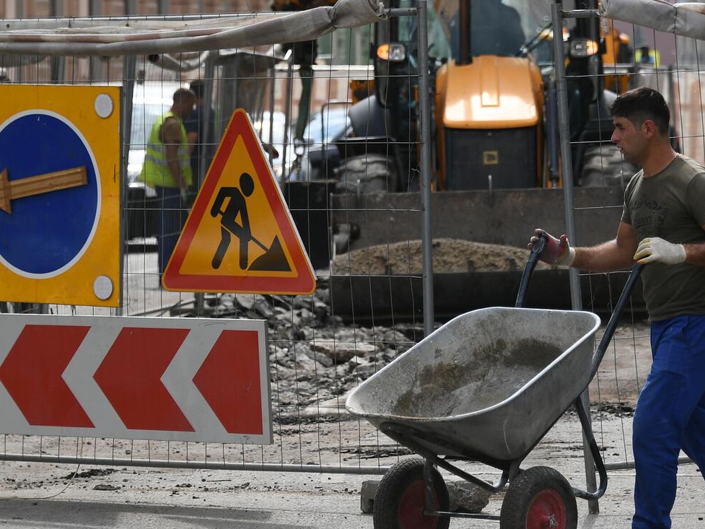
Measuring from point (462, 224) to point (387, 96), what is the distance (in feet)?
6.22

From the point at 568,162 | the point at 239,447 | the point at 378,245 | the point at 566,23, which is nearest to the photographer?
the point at 568,162

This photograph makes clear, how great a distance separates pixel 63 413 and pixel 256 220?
1331 mm

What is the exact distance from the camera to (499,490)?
13129 mm

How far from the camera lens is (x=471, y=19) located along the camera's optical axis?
31988 millimetres

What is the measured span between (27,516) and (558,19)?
10.4ft

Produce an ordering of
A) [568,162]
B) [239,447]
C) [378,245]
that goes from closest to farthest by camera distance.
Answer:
1. [568,162]
2. [239,447]
3. [378,245]

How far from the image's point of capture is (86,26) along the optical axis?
662 inches

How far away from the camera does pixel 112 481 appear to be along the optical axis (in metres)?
17.5

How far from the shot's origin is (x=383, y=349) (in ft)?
80.0

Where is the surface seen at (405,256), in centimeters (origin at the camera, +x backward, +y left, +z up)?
(-2470, -37, 6)

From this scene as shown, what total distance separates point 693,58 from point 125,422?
3.36 m

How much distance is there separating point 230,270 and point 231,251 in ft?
0.28

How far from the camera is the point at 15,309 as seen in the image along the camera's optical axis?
20199 millimetres

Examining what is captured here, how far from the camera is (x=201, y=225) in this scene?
1580cm

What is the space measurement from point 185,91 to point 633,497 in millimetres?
4600

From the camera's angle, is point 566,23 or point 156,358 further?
point 566,23

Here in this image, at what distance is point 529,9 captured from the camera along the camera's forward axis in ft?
107

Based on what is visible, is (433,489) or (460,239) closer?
(433,489)

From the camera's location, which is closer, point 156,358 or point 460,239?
point 156,358

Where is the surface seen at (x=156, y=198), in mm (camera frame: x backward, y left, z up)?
(-17518, 968, 329)

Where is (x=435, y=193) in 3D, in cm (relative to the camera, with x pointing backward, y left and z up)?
(-2788, -66, 56)

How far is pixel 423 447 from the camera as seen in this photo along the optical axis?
12.8 m
